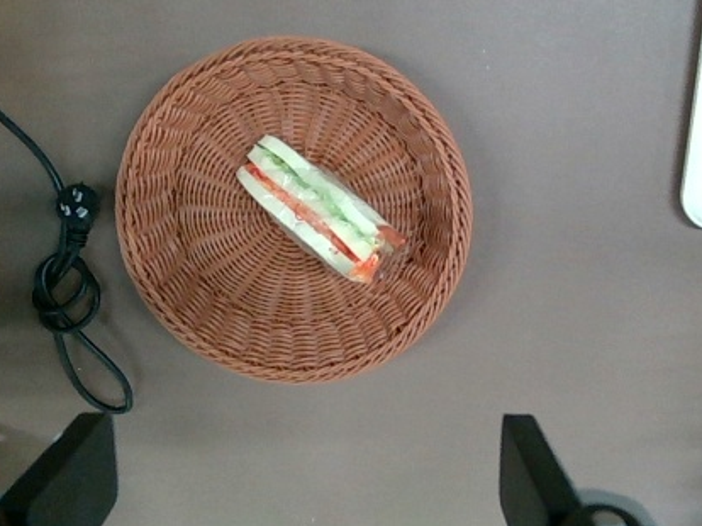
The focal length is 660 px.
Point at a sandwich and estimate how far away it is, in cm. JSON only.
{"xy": [319, 206], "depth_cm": 49.4}
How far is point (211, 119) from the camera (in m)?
0.56
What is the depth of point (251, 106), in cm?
55.8
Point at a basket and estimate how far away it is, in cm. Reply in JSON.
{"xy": [195, 289], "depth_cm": 59.1}
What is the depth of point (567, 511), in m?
0.11
